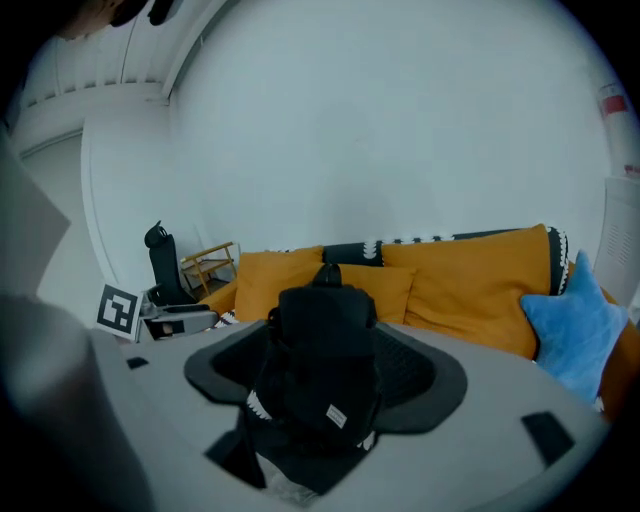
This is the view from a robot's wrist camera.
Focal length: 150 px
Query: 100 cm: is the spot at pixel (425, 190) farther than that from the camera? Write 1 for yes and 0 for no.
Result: 0
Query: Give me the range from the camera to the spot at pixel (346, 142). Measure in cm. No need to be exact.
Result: 44 cm
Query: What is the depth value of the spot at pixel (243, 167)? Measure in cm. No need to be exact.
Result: 70 cm
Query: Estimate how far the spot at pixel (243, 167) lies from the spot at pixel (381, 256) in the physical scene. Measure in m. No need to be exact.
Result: 0.81 m
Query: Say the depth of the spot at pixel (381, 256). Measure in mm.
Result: 490 mm
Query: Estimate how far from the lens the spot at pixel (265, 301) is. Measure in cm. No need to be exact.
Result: 45 cm
